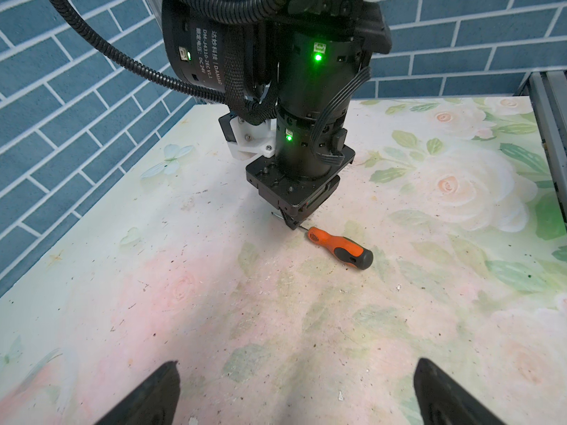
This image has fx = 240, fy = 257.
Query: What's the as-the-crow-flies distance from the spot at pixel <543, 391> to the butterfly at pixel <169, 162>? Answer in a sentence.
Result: Going straight from the spot at pixel <543, 391> to the butterfly at pixel <169, 162> covers 59.3 centimetres.
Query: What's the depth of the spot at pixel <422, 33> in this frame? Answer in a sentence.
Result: The camera's distance to the spot at pixel <422, 33> comes out to 41.5 centimetres.
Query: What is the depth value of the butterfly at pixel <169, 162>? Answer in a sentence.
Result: Looking through the camera, the butterfly at pixel <169, 162> is about 50.5 centimetres away.
